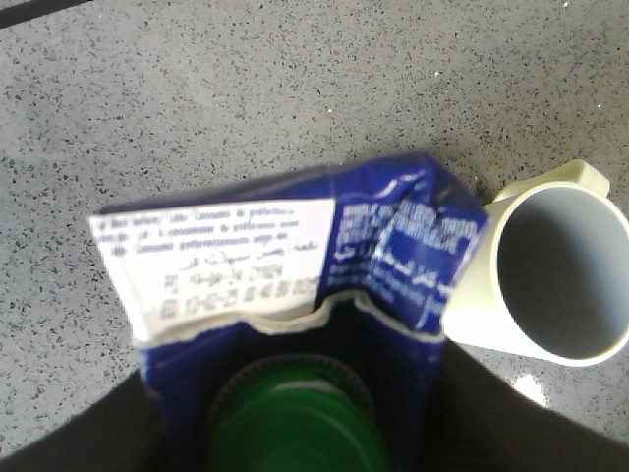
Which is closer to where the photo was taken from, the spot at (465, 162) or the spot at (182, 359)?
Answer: Closer: the spot at (182, 359)
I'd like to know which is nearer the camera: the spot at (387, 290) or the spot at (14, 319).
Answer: The spot at (387, 290), it seems.
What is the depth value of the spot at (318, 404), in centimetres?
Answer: It's 7.7 centimetres away.
